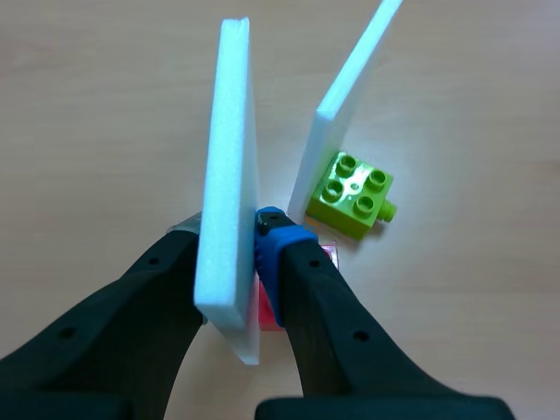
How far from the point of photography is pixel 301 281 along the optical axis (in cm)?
8.4

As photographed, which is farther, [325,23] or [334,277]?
[325,23]

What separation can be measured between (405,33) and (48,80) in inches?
9.66

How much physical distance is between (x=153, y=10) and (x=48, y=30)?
2.81 inches

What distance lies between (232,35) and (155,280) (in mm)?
69

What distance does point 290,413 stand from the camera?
0.141ft

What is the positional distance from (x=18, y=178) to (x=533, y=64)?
13.47 inches

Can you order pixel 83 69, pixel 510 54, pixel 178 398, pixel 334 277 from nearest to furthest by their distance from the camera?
pixel 334 277, pixel 178 398, pixel 83 69, pixel 510 54

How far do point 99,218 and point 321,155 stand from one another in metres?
0.127

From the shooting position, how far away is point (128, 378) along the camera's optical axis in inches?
2.87

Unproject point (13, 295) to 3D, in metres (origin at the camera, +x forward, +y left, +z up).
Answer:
(0.168, 0.126, -0.040)

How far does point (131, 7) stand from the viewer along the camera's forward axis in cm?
26.0

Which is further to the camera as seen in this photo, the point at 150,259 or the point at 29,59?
the point at 29,59

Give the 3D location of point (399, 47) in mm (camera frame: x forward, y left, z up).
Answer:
(257, -85, 116)

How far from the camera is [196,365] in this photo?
0.159 metres

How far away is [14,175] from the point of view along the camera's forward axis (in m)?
0.195

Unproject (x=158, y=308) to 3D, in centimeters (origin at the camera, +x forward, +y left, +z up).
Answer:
(8.6, 2.9, -2.3)

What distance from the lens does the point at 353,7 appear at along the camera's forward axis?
273mm

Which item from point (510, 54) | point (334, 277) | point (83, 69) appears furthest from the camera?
point (510, 54)

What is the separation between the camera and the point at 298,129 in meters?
0.221

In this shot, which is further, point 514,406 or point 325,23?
point 325,23

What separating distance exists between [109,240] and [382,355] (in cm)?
16.0

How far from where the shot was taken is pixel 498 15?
0.914ft
